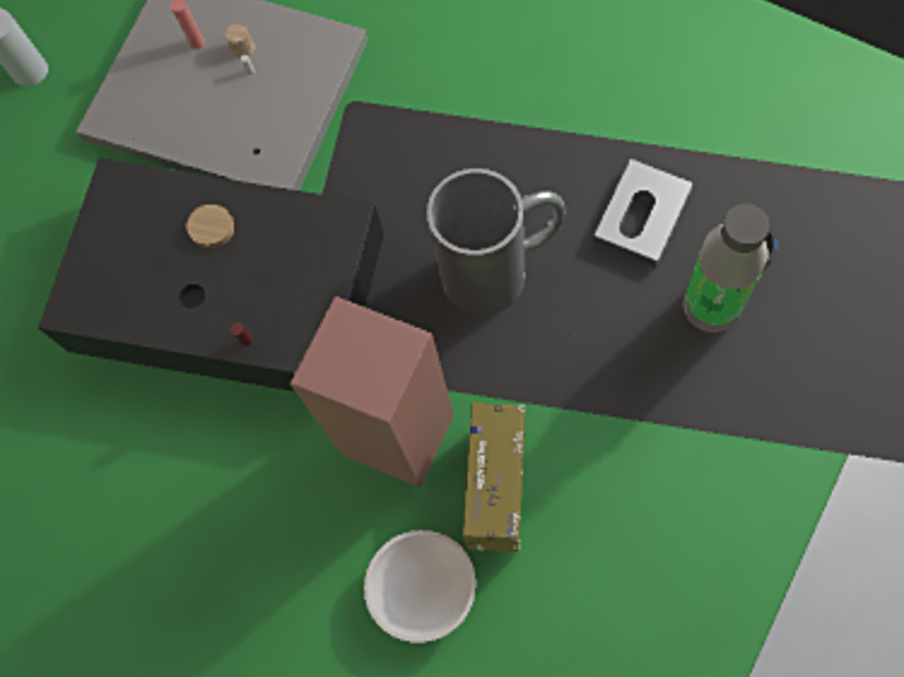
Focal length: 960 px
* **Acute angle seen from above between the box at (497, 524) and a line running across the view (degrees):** 86°
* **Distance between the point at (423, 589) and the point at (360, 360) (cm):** 20.0 cm
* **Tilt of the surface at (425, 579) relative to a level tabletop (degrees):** 0°
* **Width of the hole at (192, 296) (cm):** 2.0 cm
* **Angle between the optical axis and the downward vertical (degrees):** 23°
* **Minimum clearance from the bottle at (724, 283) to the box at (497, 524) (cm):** 15.8 cm
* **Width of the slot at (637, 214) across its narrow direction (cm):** 2.0 cm
